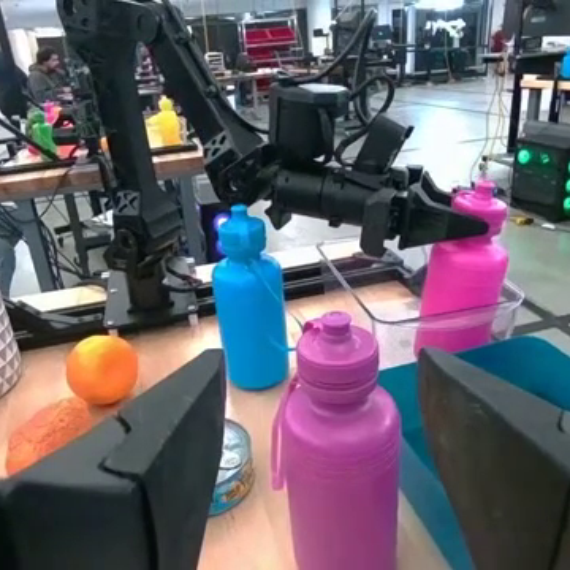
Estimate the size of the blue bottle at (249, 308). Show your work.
Physical size ~ 19.5 cm
Endpoints: (242, 206), (255, 389)
Apparent size = sqrt((255 - 242)**2 + (389 - 206)**2) = 183 px
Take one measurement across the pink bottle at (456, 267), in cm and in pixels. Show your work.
Physical size ~ 7.2 cm
Endpoints: (429, 261), (504, 278)
Apparent size = sqrt((504 - 429)**2 + (278 - 261)**2) = 77 px
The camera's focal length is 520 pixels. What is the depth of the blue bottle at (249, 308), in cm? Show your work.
Depth = focal length * physical size / apparent size = 520 * 19.5 / 183 = 55.4 cm
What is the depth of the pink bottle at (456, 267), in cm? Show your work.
Depth = focal length * physical size / apparent size = 520 * 7.2 / 77 = 48.6 cm
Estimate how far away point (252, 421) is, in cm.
51.2
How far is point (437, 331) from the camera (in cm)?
47.7
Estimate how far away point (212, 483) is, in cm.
9.1
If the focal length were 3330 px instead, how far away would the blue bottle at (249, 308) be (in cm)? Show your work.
Depth = focal length * physical size / apparent size = 3330 * 19.5 / 183 = 354.8 cm
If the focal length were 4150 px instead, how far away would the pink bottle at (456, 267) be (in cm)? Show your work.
Depth = focal length * physical size / apparent size = 4150 * 7.2 / 77 = 388.1 cm
